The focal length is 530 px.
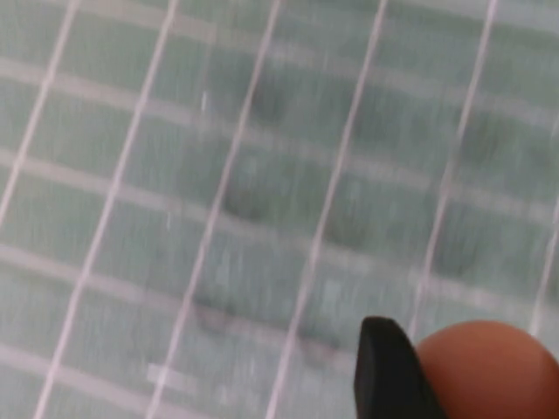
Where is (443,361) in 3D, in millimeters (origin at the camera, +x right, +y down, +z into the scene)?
(33, 28, 105)

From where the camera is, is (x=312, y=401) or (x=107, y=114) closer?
(x=312, y=401)

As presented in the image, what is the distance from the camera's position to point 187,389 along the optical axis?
0.729 ft

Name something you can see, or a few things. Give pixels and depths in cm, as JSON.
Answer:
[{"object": "egg", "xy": [489, 371], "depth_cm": 10.1}]

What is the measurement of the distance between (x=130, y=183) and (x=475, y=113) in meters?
0.156

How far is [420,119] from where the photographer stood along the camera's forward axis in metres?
0.234

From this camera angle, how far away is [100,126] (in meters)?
0.245

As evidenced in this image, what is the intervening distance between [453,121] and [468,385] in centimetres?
15.7

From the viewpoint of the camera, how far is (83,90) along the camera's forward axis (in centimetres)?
24.7

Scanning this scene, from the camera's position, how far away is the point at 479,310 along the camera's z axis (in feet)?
0.725

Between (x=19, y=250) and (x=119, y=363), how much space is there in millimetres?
69

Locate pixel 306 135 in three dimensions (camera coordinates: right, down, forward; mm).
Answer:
(13, -38, 237)

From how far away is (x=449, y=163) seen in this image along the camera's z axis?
23.0 centimetres

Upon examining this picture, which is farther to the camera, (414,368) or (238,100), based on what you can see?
(238,100)

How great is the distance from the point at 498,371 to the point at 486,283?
0.130 metres

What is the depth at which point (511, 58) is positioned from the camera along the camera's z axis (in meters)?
0.234

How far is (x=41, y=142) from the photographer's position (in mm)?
246

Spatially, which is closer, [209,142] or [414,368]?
[414,368]
